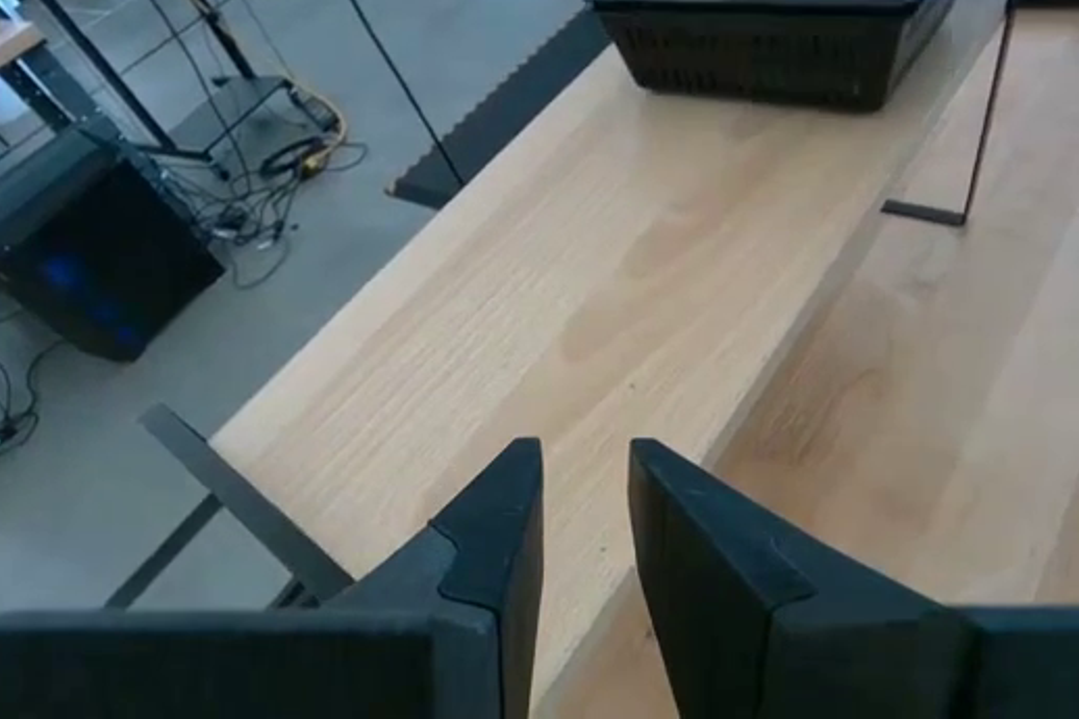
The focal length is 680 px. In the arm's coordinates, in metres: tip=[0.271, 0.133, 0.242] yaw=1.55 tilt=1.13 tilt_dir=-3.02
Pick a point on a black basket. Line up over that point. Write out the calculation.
Black basket: at (775, 34)
Spot straight below the gripper: (675, 678)
Error right in the image ≈ 0.092 m
Error up in the image ≈ 0.251 m
Image right, in the arm's axes = (cos(yaw), sin(yaw)) = (cos(1.55), sin(1.55)) = (0.021, 1.000)
Image up, in the arm's axes = (-sin(yaw), cos(yaw)) = (-1.000, 0.021)
Move = error right × image right + error up × image up = 0.092 × (0.021, 1.000) + 0.251 × (-1.000, 0.021) = (-0.249, 0.097) m
Goal = tip + move = (0.271, 0.133) + (-0.249, 0.097) = (0.022, 0.230) m
Distance to move = √((-0.249)² + 0.097²) = 0.267 m
Lined up before the move (within 0.02 m)? 0.267 ≥ 0.02, so no
